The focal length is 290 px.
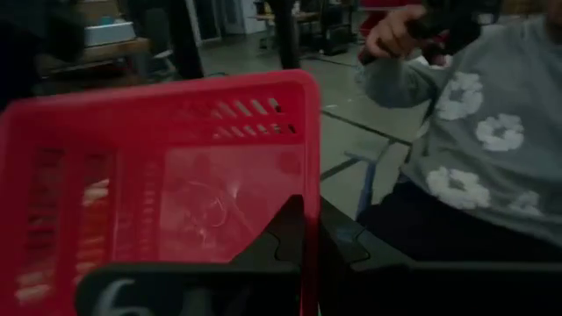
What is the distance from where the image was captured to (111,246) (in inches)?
7.11

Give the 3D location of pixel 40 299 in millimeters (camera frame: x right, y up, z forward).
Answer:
(-129, -74, 150)

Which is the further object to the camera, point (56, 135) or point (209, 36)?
point (209, 36)

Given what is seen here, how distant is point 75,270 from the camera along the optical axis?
16.6 centimetres

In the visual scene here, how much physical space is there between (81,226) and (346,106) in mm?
3428

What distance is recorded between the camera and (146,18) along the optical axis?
2.752 meters

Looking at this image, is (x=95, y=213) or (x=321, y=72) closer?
(x=95, y=213)

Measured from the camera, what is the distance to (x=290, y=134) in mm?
156

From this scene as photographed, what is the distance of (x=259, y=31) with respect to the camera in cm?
634.0

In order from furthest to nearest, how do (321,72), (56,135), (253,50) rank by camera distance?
(253,50) > (321,72) > (56,135)

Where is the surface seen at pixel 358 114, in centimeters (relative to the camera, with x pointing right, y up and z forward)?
(84.8, 51.8, 318.0)

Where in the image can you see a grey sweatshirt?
[474, 141]

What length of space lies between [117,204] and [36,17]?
0.121 meters

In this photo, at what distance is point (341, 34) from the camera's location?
5.036 m

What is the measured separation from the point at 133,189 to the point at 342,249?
6.58 inches

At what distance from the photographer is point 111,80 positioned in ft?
6.978

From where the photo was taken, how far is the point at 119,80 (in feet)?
7.039

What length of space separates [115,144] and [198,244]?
0.278ft
